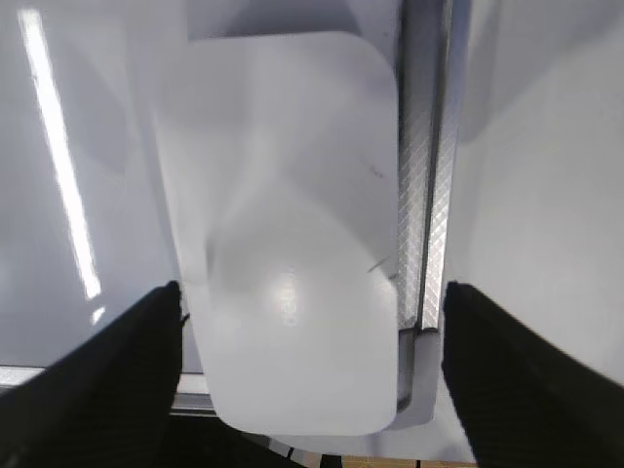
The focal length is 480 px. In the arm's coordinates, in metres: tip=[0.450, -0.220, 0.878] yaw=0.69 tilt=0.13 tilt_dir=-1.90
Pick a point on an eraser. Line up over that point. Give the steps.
Eraser: pixel (289, 235)
Going straight down, the gripper lands at: (313, 286)
Offset right in the picture ~ -0.006 m
Offset up in the picture ~ 0.014 m
Picture right, in the arm's axes = (cos(yaw), sin(yaw)) = (cos(0.69), sin(0.69)) = (0.771, 0.637)
Picture up, in the arm's axes = (-sin(yaw), cos(yaw)) = (-0.637, 0.771)
Move = offset right * picture right + offset up * picture up = -0.006 * (0.771, 0.637) + 0.014 * (-0.637, 0.771) = (-0.014, 0.007) m
Goal = tip + move = (0.450, -0.220) + (-0.014, 0.007) = (0.436, -0.213) m
Distance to move = sqrt((-0.014)**2 + 0.007**2) = 0.016 m
Lined up already (within 0.02 m)? 0.016 < 0.02, so yes
